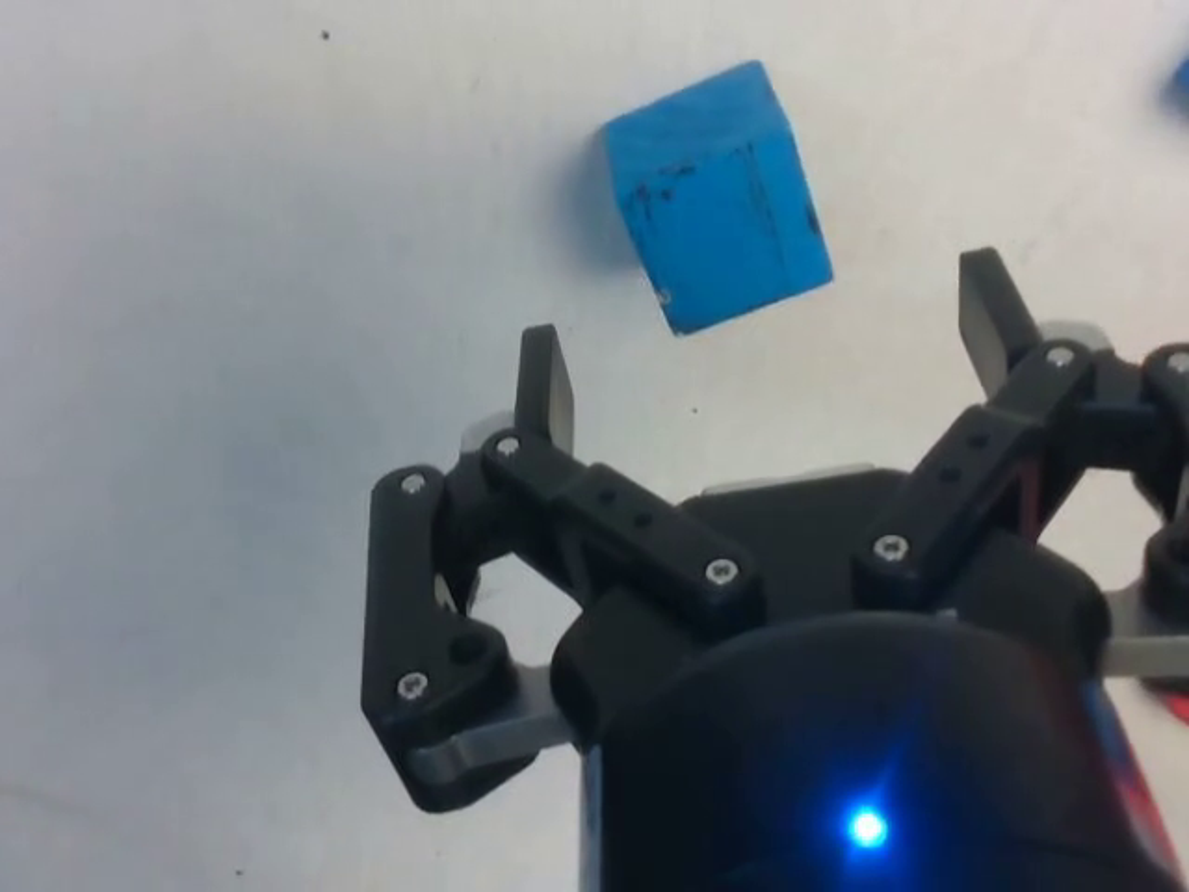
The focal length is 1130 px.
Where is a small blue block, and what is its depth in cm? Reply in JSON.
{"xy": [708, 177], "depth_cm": 29.5}
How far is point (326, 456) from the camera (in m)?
0.408
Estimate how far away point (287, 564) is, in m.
0.438
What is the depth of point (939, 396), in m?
0.406
